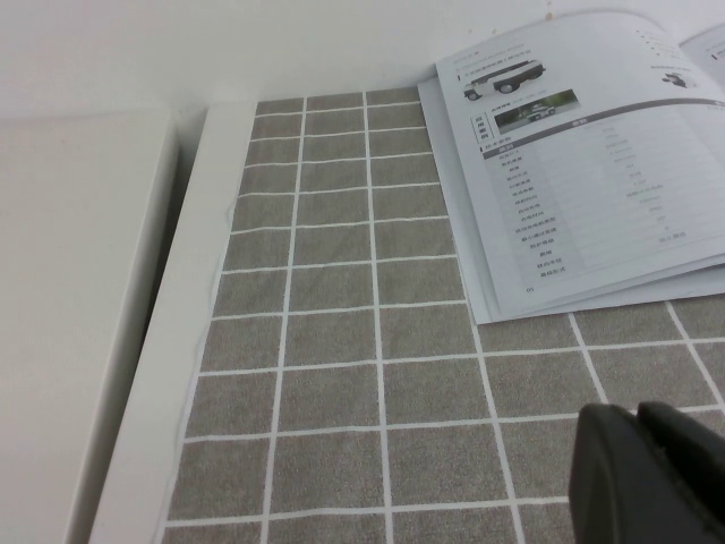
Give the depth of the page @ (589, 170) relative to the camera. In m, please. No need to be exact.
Roughly 0.41 meters from the viewpoint.

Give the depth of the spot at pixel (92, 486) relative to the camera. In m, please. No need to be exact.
Roughly 0.31 meters from the viewpoint.

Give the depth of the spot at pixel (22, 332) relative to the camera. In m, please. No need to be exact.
Roughly 0.39 meters from the viewpoint.

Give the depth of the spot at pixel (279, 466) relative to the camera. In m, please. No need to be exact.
Roughly 0.30 meters from the viewpoint.

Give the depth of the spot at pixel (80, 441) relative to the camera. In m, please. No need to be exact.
Roughly 0.32 meters from the viewpoint.

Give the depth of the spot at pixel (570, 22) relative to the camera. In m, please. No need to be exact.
Roughly 0.54 meters from the viewpoint.

